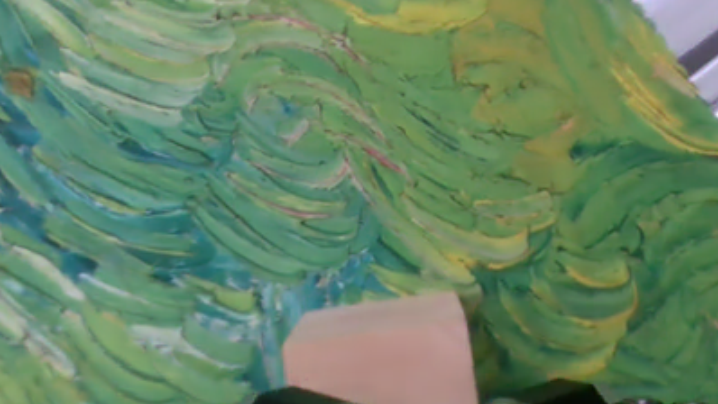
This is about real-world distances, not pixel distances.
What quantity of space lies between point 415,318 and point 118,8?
0.171 metres

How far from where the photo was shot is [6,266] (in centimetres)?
33.1

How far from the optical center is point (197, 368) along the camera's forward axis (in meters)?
0.327

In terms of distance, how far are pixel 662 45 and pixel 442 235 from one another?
11.7cm

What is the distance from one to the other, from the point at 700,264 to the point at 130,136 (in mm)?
231

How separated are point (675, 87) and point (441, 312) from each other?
13.6cm

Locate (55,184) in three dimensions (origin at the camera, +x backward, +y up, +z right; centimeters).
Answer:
(-33.0, 0.7, -11.7)

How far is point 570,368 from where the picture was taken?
31.9cm

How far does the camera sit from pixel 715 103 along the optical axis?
1.041 ft

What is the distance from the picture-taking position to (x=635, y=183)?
0.317m

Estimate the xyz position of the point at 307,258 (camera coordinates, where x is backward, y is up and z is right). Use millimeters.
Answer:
(-325, -22, -20)

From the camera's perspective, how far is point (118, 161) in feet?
1.078

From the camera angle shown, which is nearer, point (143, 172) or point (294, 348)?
point (294, 348)

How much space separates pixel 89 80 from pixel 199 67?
4.2cm

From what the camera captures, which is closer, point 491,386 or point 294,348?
point 294,348

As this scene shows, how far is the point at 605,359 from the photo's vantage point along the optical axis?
1.043 ft

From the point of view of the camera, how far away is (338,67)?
1.063 ft

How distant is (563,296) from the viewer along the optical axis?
31.9 centimetres

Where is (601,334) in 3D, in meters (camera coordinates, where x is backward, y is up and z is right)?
(-0.318, -0.053, 0.096)

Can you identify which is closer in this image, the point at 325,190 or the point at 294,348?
the point at 294,348

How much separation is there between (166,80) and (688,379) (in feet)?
0.778
